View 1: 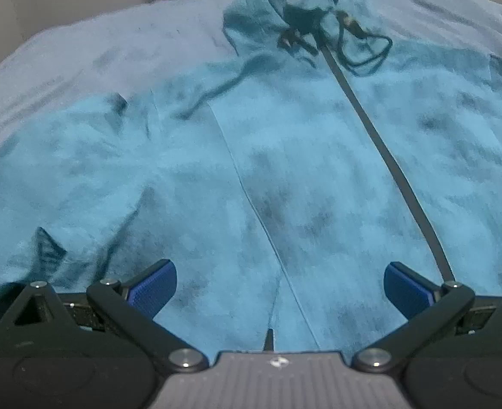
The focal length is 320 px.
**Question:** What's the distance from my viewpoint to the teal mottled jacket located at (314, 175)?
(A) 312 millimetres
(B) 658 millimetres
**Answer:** A

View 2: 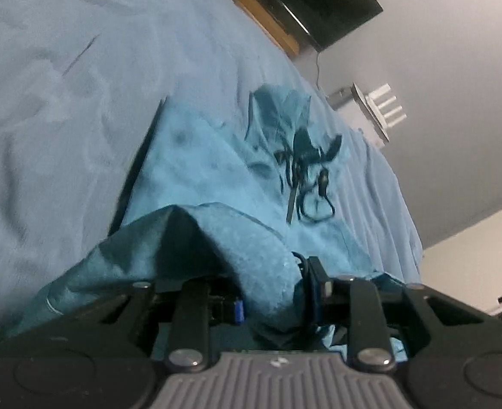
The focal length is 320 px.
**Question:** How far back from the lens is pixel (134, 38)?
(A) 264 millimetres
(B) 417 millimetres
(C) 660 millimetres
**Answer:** B

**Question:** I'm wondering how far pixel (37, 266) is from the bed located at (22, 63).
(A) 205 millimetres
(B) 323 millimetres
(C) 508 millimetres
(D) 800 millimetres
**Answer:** A

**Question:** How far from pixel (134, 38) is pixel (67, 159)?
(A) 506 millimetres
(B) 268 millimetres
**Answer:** B

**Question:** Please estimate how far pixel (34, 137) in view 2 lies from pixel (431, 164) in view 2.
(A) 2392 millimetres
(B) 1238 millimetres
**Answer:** A

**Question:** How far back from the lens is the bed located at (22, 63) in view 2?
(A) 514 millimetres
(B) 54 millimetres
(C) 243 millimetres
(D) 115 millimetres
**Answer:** C

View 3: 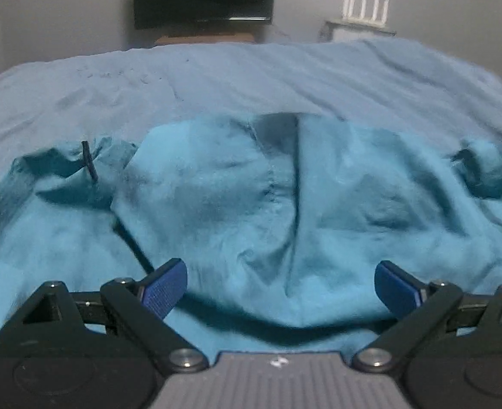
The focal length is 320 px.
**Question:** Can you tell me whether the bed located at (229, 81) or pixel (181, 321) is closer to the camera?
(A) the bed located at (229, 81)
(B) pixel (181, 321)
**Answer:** B

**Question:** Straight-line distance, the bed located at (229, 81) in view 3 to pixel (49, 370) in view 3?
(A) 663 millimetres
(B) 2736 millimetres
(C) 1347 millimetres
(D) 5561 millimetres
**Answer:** A

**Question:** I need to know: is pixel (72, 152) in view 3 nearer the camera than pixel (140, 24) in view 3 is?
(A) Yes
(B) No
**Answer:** A

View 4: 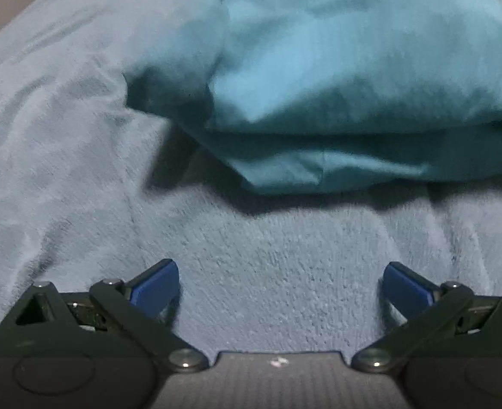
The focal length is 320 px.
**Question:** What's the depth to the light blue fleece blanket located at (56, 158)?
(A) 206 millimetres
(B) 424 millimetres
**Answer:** A

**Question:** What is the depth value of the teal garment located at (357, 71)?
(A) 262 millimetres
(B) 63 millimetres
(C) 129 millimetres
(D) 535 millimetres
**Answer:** C

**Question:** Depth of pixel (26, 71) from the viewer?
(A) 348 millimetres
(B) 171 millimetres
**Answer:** A

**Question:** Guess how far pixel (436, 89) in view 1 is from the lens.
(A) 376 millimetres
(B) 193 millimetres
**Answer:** A

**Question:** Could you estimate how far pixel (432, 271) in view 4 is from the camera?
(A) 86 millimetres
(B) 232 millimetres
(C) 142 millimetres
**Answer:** C

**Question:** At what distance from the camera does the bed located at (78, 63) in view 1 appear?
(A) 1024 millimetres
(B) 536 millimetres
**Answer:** B

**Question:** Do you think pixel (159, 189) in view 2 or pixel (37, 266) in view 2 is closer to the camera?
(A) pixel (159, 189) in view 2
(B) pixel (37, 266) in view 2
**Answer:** B

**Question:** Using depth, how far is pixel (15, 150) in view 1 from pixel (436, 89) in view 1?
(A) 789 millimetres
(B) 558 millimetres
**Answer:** B

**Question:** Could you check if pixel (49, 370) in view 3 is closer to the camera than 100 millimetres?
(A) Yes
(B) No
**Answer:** A

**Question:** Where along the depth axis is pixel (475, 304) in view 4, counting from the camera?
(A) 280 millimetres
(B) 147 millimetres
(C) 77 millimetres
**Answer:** C

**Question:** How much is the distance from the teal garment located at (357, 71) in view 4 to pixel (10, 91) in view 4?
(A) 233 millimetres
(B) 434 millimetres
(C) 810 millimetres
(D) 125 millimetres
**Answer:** B

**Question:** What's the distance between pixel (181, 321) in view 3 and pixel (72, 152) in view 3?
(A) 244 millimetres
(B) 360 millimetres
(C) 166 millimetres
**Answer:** C

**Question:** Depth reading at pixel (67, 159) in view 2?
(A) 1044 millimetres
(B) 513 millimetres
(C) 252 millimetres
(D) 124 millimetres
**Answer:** C

